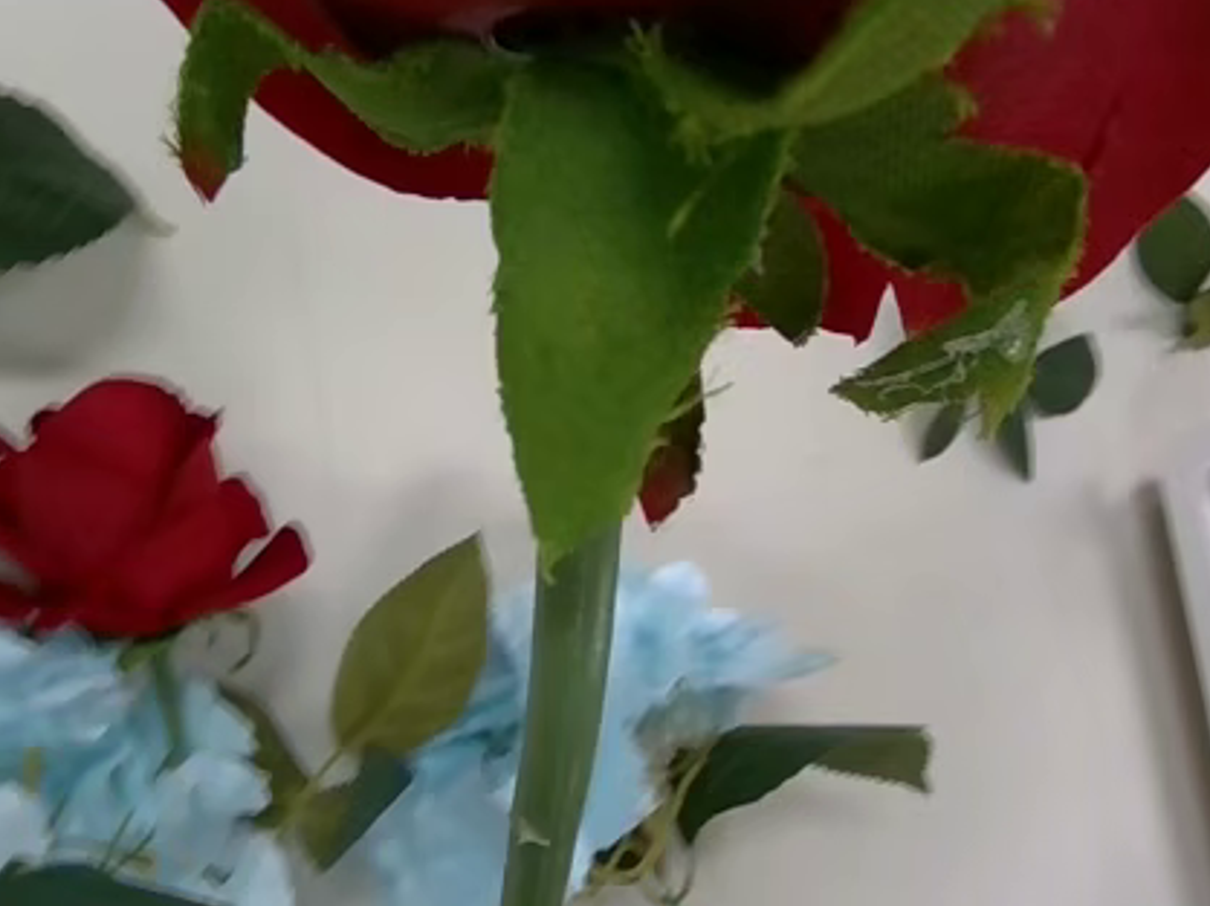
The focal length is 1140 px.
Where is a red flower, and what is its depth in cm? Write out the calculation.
Position in the image: (114, 507)
Endpoints: (74, 398), (159, 635)
Apparent size = √((159 - 74)² + (635 - 398)²) = 252 px
Physical size ≈ 6.3 cm
Distance from the camera = focal length · physical size / apparent size = 1140 · 6.3 / 252 = 28.5 cm
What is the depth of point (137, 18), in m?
0.369
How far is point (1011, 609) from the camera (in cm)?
55.4
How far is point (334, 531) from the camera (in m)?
0.385
